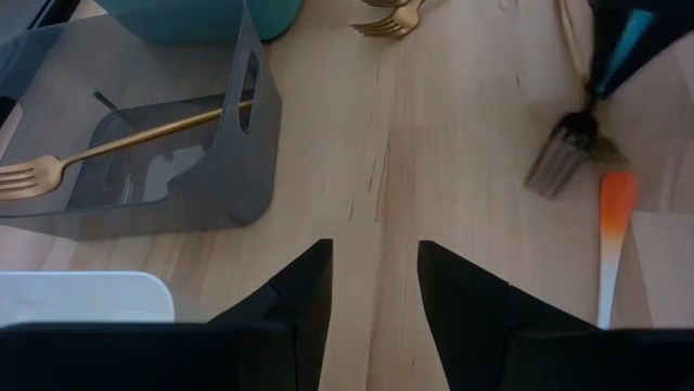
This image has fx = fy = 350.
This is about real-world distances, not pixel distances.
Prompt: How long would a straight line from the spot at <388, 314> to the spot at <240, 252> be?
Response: 0.103 m

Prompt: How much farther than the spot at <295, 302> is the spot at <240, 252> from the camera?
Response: 0.161 m

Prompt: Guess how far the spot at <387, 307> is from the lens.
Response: 0.196 m

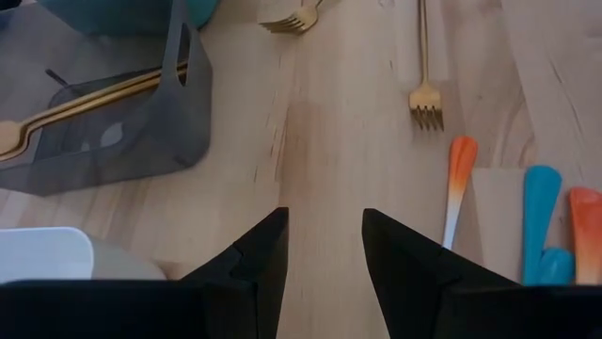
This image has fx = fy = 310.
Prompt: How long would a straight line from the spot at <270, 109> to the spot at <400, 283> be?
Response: 0.210 m

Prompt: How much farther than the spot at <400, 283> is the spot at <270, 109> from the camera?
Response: 0.186 m

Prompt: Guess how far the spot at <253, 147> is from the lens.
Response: 0.249 m

